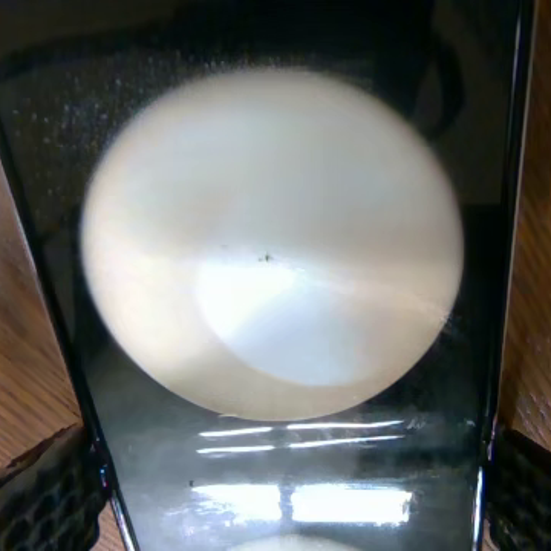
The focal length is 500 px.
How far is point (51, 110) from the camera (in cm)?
7.0
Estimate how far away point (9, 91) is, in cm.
6.9
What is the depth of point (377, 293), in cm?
7.8
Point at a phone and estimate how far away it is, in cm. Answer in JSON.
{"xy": [75, 60], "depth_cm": 6.8}
